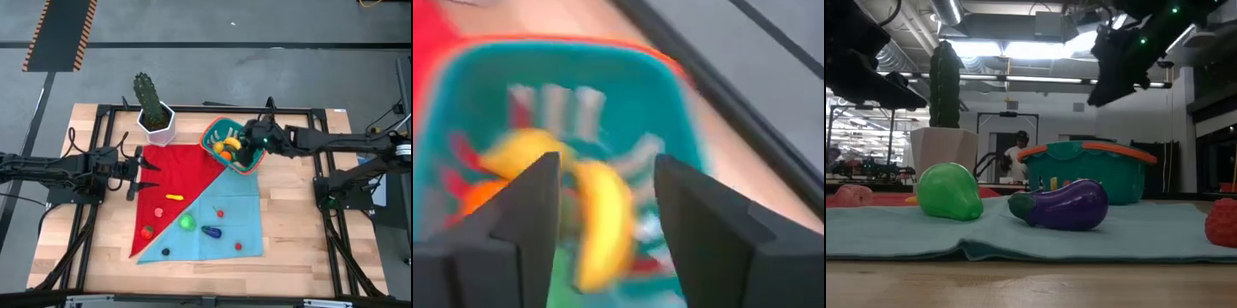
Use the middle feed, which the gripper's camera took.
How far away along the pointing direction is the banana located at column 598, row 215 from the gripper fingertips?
about 11.8 centimetres
